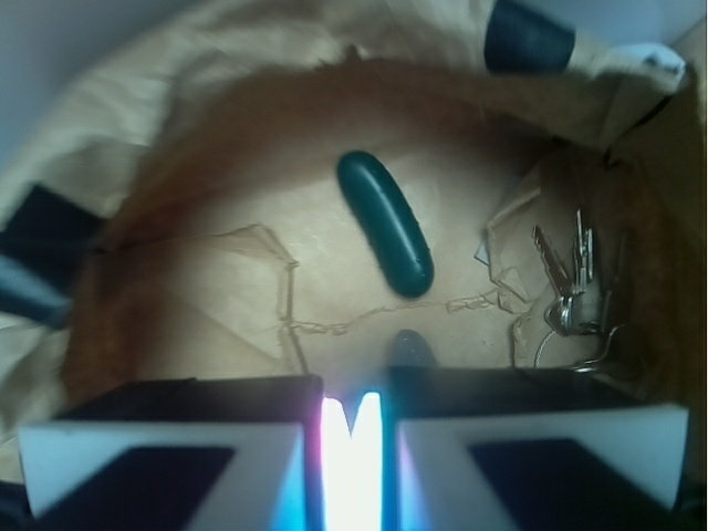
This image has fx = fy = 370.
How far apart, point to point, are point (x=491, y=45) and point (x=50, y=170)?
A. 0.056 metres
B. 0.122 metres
B
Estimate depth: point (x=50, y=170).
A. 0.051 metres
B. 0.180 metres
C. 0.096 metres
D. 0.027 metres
C
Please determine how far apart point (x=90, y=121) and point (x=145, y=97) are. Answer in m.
0.017 metres.
